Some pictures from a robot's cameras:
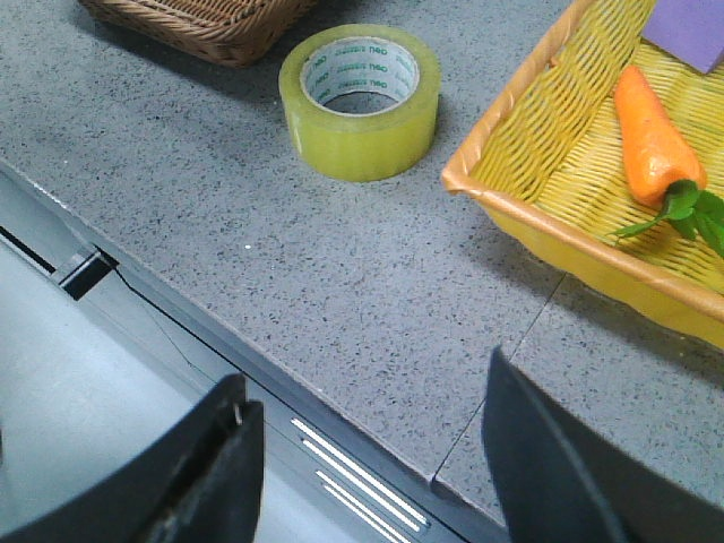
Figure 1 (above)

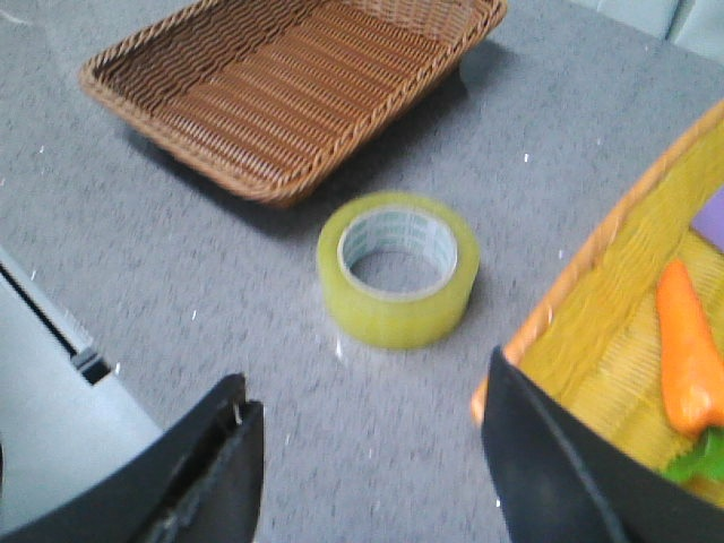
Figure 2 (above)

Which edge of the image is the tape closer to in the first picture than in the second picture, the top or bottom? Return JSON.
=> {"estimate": "top"}
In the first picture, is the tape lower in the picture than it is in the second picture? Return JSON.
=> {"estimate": "no"}
